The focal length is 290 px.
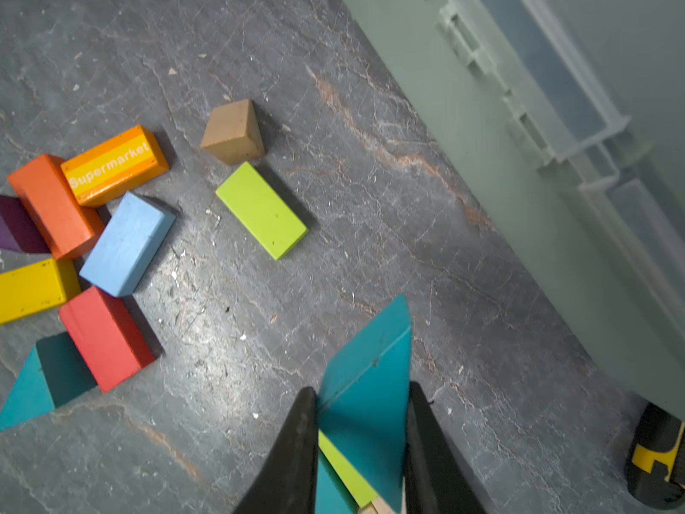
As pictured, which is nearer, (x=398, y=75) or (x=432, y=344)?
(x=398, y=75)

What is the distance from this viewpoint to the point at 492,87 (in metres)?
0.111

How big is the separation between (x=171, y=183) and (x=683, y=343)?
29.1 centimetres

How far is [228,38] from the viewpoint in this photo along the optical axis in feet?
0.691

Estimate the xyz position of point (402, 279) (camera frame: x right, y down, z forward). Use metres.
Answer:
(0.045, 0.015, 0.212)

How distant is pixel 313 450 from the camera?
0.083 metres

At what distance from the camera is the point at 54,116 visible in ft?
0.692

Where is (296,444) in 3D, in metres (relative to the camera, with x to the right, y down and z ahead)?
(-0.011, 0.043, 0.073)

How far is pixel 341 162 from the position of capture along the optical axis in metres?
0.211

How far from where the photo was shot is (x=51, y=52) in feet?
0.693

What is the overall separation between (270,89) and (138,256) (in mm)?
141

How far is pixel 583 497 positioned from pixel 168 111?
0.410m

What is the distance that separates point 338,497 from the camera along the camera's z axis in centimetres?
19.8

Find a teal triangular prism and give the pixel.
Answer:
(369,356)

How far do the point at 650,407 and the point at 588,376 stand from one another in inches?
2.05

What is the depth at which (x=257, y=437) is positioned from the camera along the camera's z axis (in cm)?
21.3
